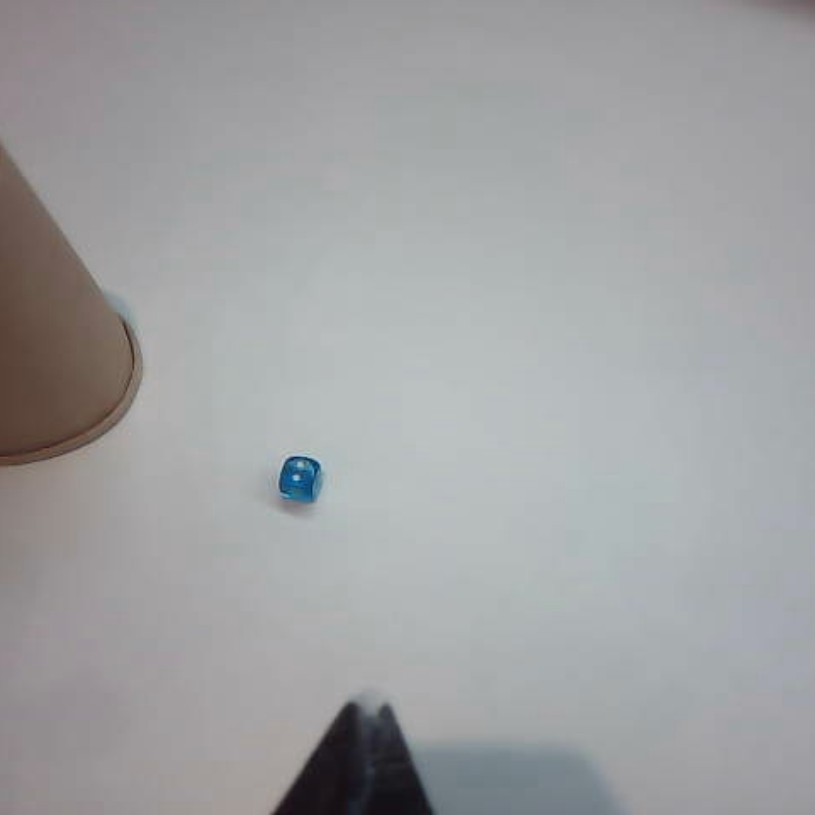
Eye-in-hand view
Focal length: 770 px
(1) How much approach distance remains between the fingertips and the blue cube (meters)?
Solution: about 0.139 meters
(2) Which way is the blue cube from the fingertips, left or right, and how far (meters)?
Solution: 0.040 meters to the left
